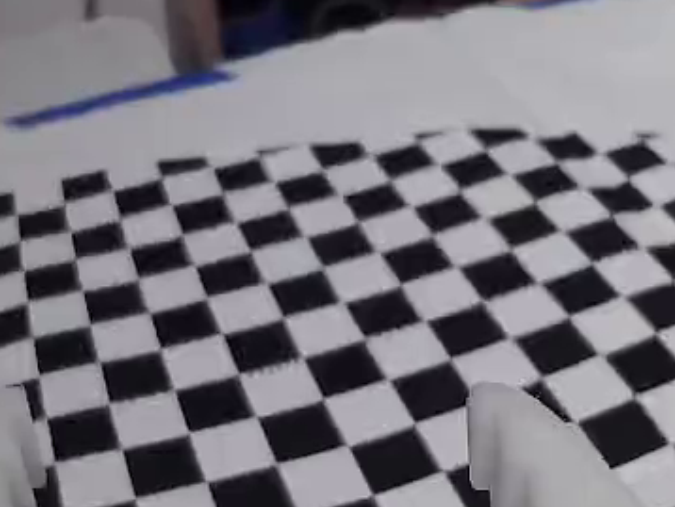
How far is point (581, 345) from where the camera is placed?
1.026ft

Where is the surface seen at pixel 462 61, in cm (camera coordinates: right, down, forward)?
(5.9, -9.1, 48.1)

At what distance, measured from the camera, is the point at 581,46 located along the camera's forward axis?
19.13 inches

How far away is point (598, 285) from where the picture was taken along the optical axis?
0.336 metres

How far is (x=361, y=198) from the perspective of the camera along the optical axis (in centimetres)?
39.4

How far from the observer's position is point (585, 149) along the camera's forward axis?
1.334 feet

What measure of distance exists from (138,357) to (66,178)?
0.421 feet

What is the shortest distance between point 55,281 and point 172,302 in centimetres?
4.9

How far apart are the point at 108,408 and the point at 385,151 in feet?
0.551

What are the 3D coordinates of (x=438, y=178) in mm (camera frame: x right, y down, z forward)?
(39, -29, 399)

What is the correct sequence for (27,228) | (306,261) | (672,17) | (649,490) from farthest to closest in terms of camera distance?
(672,17) → (27,228) → (306,261) → (649,490)

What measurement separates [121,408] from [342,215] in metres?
0.119

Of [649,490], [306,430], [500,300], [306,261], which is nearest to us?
[649,490]

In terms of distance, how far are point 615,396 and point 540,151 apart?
0.142 metres

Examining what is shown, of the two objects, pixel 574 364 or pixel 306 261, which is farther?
pixel 306 261

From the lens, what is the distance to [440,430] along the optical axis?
11.42 inches

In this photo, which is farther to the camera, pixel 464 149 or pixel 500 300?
pixel 464 149

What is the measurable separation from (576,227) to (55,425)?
0.193 metres

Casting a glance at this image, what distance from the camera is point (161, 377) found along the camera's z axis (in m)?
0.319

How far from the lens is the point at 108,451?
0.965 feet

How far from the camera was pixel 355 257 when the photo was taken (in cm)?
36.3

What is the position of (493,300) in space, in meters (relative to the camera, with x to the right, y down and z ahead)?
(0.051, 0.015, 0.336)

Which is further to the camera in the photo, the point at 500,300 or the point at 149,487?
the point at 500,300
